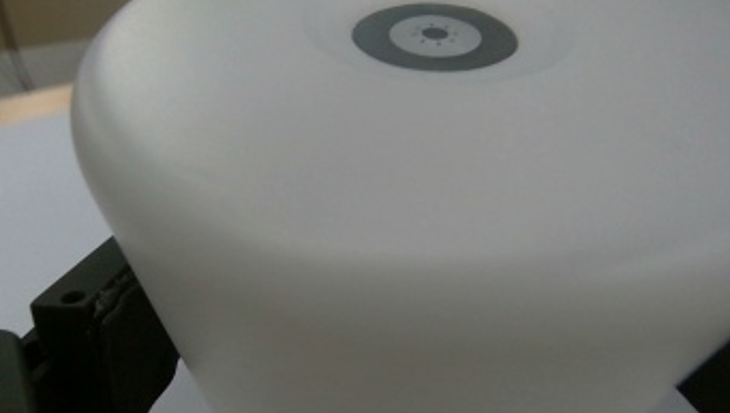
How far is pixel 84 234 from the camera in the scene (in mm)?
239

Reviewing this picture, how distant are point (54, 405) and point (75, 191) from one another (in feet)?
0.779

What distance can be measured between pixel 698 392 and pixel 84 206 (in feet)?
0.920

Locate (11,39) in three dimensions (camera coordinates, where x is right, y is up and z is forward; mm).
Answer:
(-990, 468, 1278)

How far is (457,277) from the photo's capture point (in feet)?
0.138

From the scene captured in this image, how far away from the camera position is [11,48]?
128.5cm

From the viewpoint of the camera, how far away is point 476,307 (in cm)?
4.2

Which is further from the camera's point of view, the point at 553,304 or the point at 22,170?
the point at 22,170

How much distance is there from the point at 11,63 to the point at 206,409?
155.8cm

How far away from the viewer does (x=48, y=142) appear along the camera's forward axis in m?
0.306

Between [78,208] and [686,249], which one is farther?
[78,208]

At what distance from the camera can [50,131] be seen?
1.038ft

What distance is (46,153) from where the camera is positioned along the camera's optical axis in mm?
295

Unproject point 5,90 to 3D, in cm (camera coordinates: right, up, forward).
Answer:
(-105.6, 33.9, 133.4)

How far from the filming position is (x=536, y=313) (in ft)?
0.140

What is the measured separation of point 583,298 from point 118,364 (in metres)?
0.066

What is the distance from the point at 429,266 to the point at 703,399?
0.068 metres

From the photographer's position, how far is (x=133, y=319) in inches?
2.81

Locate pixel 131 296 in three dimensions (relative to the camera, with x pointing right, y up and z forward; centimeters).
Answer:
(-3.6, -1.4, 7.1)
